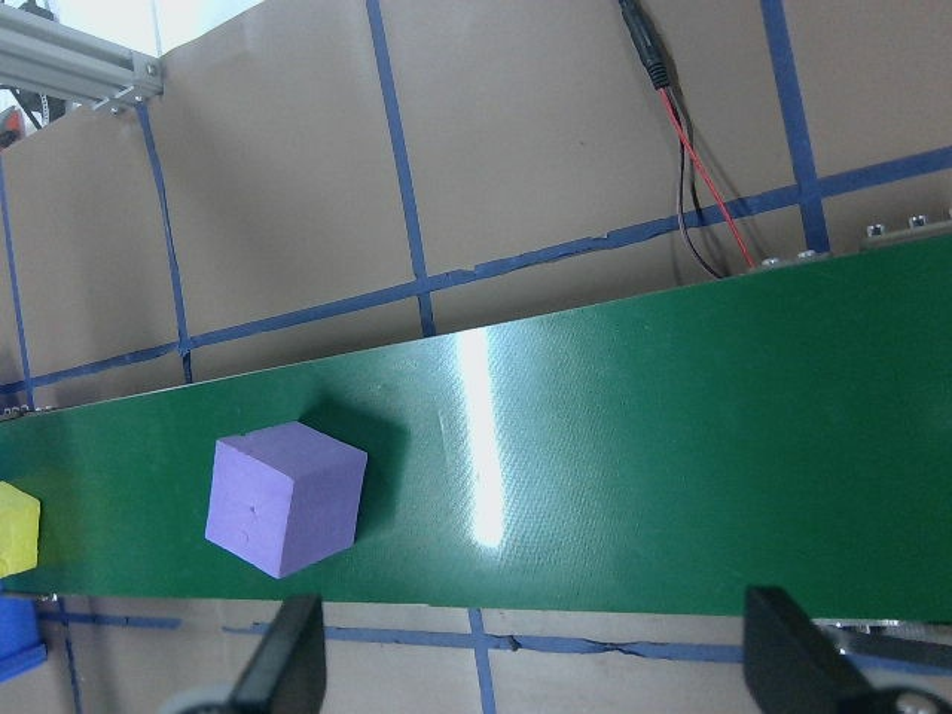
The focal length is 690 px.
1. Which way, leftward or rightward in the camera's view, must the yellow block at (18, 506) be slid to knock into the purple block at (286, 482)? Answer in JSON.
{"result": "rightward"}
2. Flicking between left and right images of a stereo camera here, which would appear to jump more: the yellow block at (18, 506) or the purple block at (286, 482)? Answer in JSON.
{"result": "the purple block"}
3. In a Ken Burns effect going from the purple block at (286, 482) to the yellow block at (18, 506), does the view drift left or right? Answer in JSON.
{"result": "left"}
